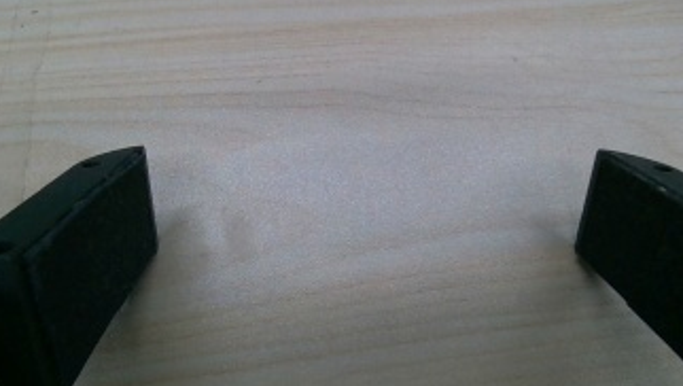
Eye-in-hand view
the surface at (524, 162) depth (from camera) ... 116mm
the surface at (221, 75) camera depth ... 123mm
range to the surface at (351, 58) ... 126mm
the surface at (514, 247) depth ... 108mm
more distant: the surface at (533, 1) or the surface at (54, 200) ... The surface at (533, 1)
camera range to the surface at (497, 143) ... 118mm
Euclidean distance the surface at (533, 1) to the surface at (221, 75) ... 95mm
